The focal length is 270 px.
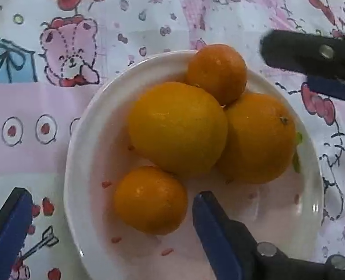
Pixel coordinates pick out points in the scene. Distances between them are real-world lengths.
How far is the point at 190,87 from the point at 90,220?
96mm

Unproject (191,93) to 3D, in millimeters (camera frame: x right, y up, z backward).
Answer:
(12, 26, -156)

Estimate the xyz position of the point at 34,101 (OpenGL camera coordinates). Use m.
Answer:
(-0.088, 0.024, -0.159)

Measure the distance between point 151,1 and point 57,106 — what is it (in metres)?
0.12

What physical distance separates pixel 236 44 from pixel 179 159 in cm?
13.8

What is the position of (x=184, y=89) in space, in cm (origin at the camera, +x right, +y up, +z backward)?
(0.7, 2.9, -15.7)

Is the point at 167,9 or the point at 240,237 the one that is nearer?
the point at 240,237

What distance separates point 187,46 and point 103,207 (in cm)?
13.9

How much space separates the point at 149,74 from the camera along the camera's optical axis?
183 millimetres

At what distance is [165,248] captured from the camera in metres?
0.18

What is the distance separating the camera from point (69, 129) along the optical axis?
0.17 m

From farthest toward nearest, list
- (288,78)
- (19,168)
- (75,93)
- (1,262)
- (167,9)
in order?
1. (288,78)
2. (167,9)
3. (75,93)
4. (19,168)
5. (1,262)

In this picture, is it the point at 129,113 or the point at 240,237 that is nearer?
the point at 240,237

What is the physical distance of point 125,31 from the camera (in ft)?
0.65

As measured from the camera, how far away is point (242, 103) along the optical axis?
0.596 ft

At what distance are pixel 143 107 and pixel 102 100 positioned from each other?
0.03m

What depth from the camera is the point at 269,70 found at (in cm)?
24.0

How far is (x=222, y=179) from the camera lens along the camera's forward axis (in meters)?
0.20

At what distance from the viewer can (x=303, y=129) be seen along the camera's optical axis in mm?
217

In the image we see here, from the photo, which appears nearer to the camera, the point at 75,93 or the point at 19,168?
the point at 19,168

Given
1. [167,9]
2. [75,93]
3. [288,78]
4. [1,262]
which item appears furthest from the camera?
[288,78]

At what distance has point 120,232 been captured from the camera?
163 mm

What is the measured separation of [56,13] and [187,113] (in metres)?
0.13
